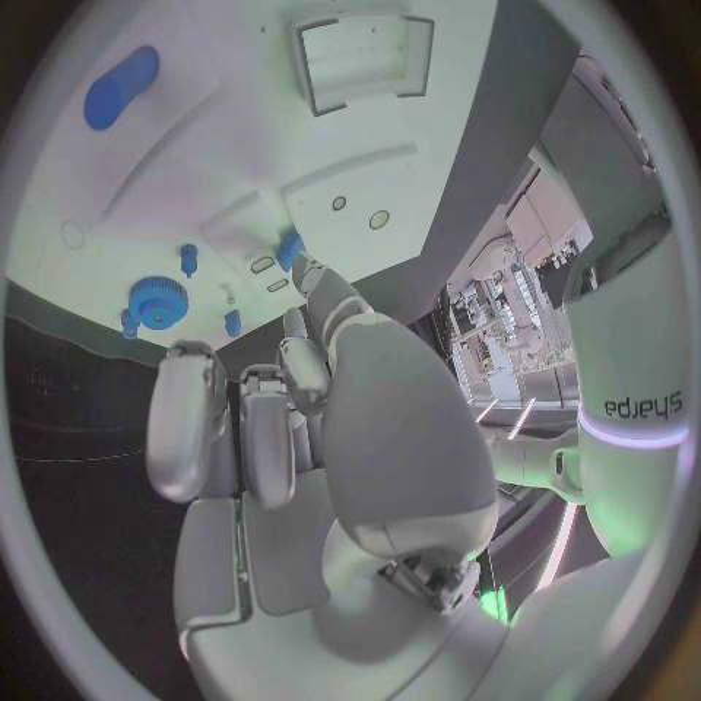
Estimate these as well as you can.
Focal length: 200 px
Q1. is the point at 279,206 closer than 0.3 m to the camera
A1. Yes.

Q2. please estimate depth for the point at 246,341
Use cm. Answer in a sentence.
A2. Looking through the camera, the point at 246,341 is about 31.0 cm away.

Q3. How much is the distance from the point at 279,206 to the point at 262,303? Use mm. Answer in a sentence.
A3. The segment joining the point at 279,206 and the point at 262,303 has a length of 125 mm.

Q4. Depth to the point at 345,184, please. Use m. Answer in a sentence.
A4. The point at 345,184 has a depth from the camera of 0.134 m.

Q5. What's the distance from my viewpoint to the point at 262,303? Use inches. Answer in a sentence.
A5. The z-distance from the camera to the point at 262,303 is 9.4 in.

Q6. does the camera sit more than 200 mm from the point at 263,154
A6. No.

